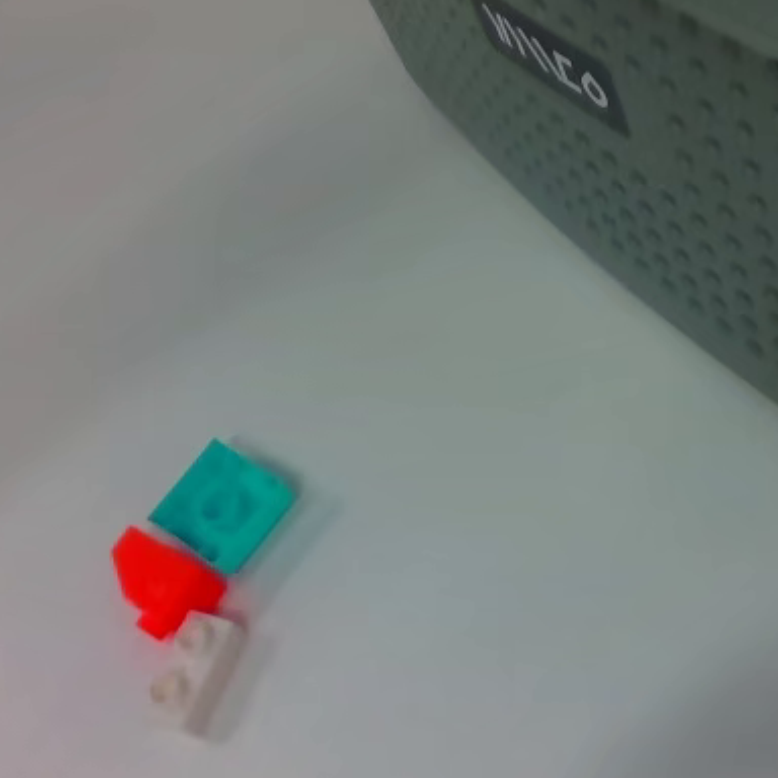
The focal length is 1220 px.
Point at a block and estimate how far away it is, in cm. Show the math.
Location: (225, 503)
Edge pixels: (191, 547), (256, 465)
Span in the image = √((256 - 191)² + (547 - 465)²) = 105 px
Actual span ≈ 3.0 cm
Depth = focal length × actual span / span in the image = 1220 × 3.0 / 105 = 34.9 cm
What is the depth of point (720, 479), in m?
0.330
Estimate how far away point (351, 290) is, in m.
0.405
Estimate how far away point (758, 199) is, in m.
0.248
